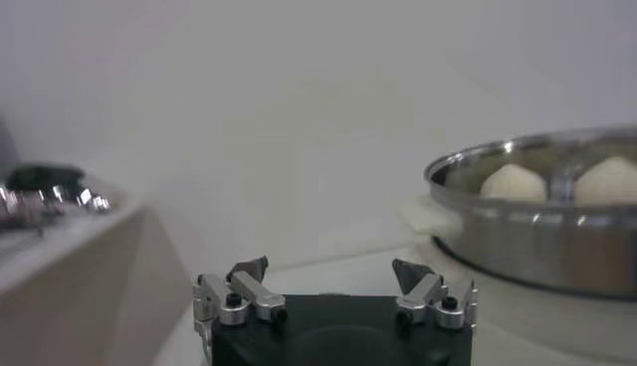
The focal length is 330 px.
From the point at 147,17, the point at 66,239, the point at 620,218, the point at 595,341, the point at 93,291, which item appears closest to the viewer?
the point at 620,218

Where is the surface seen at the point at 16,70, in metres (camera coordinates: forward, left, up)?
(0.587, 0.549, 0.206)

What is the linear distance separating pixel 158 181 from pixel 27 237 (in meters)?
0.214

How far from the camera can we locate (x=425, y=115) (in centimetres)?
61.1

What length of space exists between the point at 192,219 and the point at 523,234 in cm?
58.6

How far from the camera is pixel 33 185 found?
1.867ft

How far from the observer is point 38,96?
1.971 ft

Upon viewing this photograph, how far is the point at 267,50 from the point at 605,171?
521 millimetres

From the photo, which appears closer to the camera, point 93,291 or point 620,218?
point 620,218

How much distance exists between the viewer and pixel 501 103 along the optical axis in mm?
604

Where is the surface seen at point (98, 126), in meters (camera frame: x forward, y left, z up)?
(0.614, 0.420, 0.108)

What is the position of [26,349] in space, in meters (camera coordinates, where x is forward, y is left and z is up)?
(0.731, 0.660, -0.372)

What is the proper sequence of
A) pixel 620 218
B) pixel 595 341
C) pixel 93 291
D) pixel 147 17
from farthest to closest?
pixel 93 291
pixel 147 17
pixel 595 341
pixel 620 218

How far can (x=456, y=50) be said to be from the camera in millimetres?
582

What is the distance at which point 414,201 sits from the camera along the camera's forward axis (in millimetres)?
358

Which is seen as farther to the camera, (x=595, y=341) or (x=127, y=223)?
(x=127, y=223)

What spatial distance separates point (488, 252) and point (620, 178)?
0.675ft

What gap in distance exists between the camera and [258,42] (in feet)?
1.906

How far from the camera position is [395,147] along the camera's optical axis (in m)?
0.626

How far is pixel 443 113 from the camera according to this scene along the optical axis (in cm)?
61.0

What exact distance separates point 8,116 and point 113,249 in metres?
0.312

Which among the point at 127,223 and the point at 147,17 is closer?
the point at 147,17

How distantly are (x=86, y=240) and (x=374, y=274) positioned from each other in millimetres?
473
